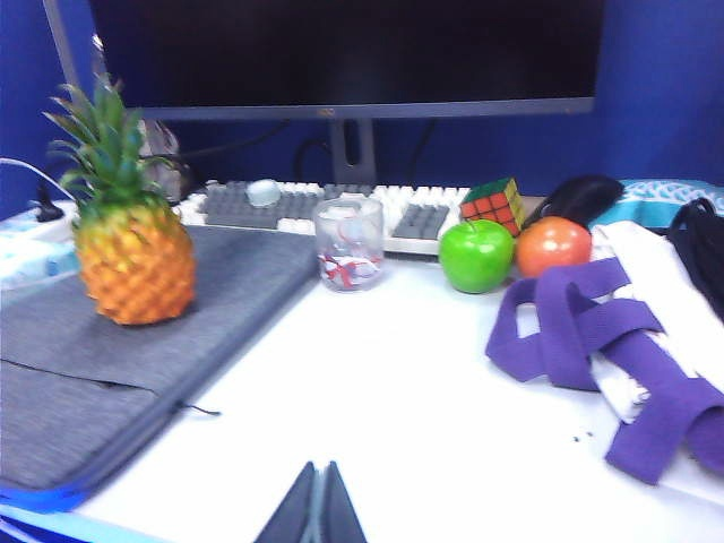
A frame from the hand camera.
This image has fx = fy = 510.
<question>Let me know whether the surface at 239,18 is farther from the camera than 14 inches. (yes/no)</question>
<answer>yes</answer>
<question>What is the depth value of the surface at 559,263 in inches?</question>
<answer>About 19.8 inches.</answer>
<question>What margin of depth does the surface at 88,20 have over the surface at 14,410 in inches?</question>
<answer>The surface at 88,20 is farther by 18.2 inches.</answer>
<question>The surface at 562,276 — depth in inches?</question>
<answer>It's about 16.0 inches away.</answer>
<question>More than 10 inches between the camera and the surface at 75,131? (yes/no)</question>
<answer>yes</answer>
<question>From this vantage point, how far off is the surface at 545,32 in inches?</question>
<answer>Roughly 20.9 inches from the viewpoint.</answer>
